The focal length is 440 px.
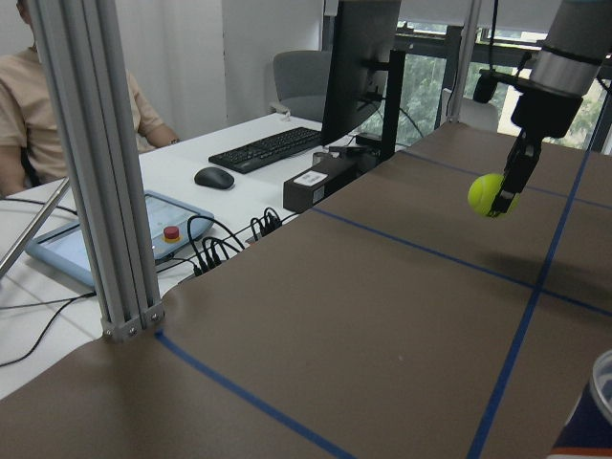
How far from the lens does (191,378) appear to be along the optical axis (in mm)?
453

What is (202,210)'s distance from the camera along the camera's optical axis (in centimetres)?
85.7

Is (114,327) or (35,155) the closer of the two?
(114,327)

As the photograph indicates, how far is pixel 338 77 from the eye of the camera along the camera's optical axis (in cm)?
95.1

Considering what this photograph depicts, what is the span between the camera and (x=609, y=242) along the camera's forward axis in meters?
0.716

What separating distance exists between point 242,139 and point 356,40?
41.9 centimetres

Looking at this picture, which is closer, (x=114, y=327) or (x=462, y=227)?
(x=114, y=327)

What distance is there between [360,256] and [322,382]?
0.749ft

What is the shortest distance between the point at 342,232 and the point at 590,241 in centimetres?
40.3

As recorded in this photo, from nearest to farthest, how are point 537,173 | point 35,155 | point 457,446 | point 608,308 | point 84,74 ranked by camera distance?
1. point 84,74
2. point 457,446
3. point 608,308
4. point 537,173
5. point 35,155

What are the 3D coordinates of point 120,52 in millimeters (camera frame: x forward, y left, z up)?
(394, 165, 159)

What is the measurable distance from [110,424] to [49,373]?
0.310 feet

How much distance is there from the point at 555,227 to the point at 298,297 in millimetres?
474

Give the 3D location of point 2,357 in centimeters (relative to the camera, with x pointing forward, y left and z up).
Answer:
(57.1, 39.3, -16.3)

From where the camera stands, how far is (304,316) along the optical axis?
53.5 cm

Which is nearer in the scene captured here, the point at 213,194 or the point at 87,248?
the point at 87,248

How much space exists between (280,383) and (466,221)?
449 mm

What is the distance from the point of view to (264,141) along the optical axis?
3.896ft

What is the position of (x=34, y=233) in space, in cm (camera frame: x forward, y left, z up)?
(76.7, 46.9, -0.4)

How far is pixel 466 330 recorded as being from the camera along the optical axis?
1.752 feet

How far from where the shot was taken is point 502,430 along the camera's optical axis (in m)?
0.426

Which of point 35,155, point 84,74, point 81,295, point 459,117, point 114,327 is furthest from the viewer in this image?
point 35,155

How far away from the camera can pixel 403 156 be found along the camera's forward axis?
37.40 inches
